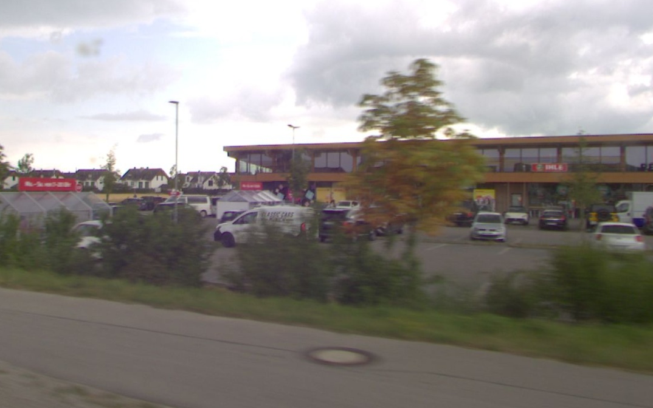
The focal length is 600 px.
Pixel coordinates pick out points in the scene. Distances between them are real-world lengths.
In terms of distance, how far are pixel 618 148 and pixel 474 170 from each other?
2428 inches

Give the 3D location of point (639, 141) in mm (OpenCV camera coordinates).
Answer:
(31077, -6186, 65571)

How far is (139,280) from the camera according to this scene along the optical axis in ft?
41.7

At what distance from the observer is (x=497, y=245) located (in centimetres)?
3135

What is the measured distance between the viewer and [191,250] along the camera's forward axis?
14.0 m

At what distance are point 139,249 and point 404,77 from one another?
667 centimetres

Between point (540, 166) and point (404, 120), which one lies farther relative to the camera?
point (540, 166)

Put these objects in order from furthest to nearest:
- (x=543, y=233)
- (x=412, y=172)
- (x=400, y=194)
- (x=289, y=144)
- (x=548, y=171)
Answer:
(x=289, y=144) > (x=548, y=171) > (x=543, y=233) > (x=400, y=194) > (x=412, y=172)

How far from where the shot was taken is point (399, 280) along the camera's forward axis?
36.8 feet

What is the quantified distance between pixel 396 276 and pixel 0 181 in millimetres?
14057

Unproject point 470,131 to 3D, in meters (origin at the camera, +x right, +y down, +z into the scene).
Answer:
(2.80, -1.40, 12.38)

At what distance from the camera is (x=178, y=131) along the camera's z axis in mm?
39097

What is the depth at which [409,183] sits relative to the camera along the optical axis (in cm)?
1343

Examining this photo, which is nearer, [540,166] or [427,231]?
[427,231]

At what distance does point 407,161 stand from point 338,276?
8.37 feet

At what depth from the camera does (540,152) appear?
7005 cm

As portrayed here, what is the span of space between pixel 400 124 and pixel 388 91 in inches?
41.3

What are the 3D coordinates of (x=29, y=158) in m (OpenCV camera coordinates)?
(-36.15, -5.22, 68.28)

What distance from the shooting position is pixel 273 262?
421 inches

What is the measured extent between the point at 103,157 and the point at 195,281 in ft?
100

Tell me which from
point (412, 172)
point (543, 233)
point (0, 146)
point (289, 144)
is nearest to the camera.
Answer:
point (412, 172)

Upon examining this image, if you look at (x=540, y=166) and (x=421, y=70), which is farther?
(x=540, y=166)

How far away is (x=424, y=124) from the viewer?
41.4 ft
